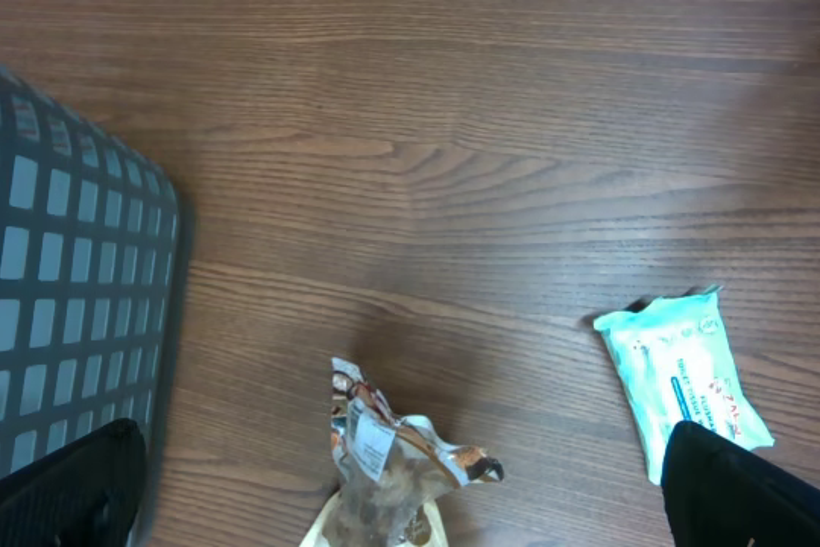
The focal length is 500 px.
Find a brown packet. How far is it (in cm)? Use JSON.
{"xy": [403, 468], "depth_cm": 30.9}
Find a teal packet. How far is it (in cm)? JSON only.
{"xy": [665, 341], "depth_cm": 32.5}
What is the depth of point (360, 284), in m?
0.401
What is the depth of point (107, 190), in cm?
29.8
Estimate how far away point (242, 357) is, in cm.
41.7
